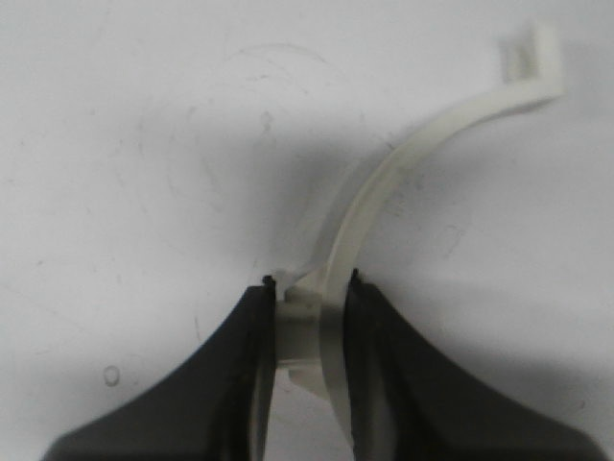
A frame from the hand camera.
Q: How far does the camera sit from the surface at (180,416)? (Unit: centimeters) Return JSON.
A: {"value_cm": 6.5}
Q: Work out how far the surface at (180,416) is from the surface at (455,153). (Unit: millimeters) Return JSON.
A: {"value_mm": 100}
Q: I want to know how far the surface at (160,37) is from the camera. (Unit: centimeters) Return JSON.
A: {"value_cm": 13.5}
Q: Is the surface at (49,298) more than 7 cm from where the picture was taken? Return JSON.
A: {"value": true}
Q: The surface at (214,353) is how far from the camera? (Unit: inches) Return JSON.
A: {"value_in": 3.4}
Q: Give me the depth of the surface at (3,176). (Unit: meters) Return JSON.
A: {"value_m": 0.136}
